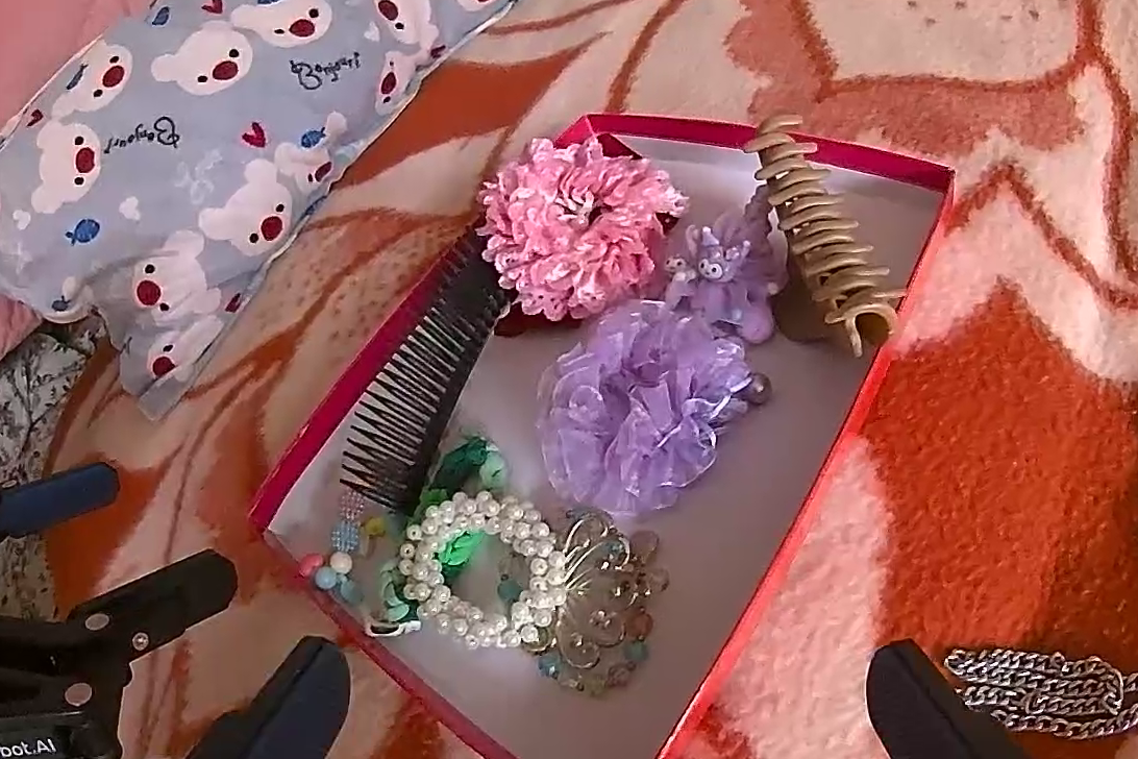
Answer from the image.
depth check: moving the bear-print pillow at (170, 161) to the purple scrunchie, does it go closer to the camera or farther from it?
closer
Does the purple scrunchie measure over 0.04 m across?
Yes.
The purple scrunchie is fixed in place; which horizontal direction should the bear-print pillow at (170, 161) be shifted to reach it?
right
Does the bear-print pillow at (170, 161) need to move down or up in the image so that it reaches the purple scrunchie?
down
